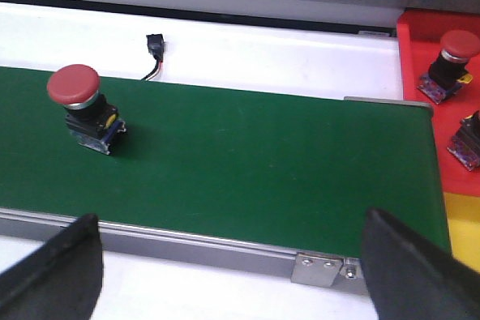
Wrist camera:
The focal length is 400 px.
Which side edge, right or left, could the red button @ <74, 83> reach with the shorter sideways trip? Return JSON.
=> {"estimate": "left"}
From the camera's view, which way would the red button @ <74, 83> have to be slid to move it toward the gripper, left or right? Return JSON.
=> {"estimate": "right"}
